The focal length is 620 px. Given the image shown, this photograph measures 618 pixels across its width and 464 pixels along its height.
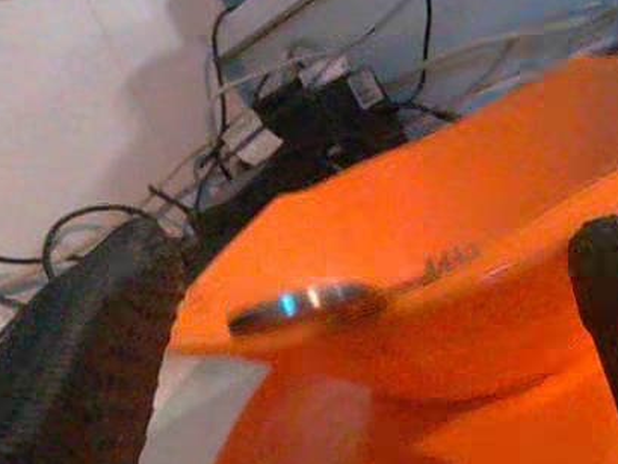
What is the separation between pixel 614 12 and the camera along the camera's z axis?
44.4 centimetres

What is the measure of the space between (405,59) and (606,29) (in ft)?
0.608

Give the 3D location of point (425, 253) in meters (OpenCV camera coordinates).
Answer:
(0.051, 0.010, 0.271)

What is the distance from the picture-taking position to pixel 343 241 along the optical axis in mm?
281

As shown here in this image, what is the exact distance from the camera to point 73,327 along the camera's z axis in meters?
0.071

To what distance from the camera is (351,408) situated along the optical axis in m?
0.213

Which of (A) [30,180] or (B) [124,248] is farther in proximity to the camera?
(A) [30,180]

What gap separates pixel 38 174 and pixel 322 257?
1.357 ft

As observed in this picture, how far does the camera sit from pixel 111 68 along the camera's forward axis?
0.664 metres

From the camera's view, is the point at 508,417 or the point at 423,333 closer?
the point at 423,333

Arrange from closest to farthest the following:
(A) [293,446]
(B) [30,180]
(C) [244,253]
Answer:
1. (A) [293,446]
2. (C) [244,253]
3. (B) [30,180]

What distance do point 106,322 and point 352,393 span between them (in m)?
0.158

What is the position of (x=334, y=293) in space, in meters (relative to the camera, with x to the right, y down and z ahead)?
(0.005, 0.013, 0.125)

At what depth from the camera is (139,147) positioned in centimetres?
66.2

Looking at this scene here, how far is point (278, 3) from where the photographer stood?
64.3cm

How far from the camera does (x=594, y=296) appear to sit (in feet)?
0.310

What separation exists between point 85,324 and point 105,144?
0.606 metres

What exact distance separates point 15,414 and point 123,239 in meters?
0.035

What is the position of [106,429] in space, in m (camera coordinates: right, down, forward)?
(-0.024, 0.023, 0.074)

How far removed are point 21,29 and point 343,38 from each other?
324mm

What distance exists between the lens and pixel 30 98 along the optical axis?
1.976ft

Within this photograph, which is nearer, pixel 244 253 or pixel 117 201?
pixel 244 253

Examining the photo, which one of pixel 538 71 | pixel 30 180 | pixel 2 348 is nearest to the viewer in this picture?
pixel 2 348
